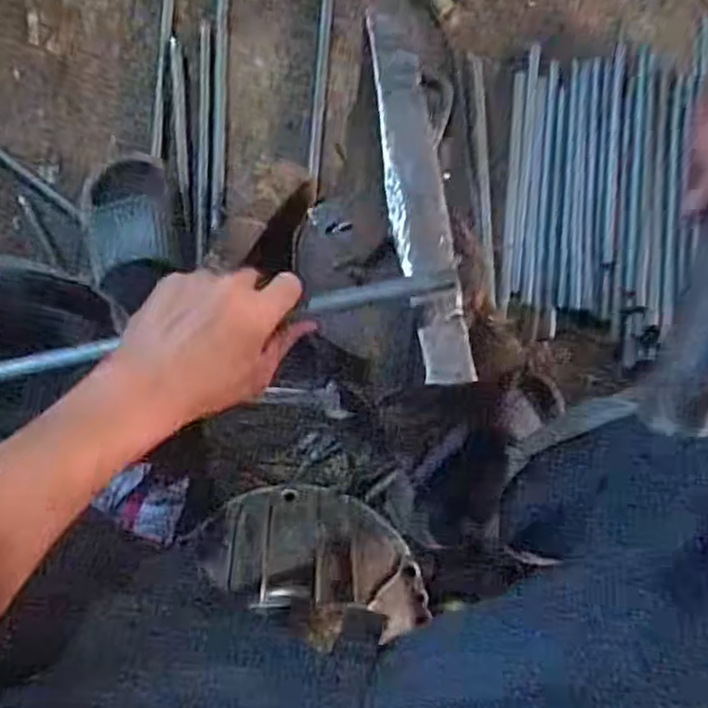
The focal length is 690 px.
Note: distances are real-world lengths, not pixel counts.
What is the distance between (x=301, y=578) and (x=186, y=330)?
0.389 m

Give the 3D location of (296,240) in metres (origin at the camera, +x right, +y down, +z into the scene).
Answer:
(-0.058, -0.116, 0.696)

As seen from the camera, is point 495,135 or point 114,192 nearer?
point 114,192

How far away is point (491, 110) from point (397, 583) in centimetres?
60.8

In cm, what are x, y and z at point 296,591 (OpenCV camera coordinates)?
(-5.7, 23.7, 68.4)

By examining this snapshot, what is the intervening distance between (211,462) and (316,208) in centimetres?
34.5

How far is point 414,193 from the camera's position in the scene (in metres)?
0.524

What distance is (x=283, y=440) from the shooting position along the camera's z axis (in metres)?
0.849

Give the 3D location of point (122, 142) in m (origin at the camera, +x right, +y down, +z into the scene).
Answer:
(-0.281, -0.256, 0.830)

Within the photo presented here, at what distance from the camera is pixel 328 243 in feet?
2.259

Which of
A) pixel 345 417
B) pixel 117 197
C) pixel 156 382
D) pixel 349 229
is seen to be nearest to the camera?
pixel 156 382

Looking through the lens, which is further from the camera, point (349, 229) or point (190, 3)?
point (190, 3)

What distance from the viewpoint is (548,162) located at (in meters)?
0.901

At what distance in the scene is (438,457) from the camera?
826mm

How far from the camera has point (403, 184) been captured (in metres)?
0.526

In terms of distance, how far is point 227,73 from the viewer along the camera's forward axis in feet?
2.817

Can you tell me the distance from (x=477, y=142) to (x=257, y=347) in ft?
1.934

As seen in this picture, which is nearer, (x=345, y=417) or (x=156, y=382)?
(x=156, y=382)

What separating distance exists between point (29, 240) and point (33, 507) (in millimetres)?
562

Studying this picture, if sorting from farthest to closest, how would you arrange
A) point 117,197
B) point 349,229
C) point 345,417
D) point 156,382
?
point 345,417 > point 117,197 > point 349,229 > point 156,382

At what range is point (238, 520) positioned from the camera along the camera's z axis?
79.4 cm

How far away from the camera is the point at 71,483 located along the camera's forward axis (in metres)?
0.354

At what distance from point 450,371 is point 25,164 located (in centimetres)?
60.8
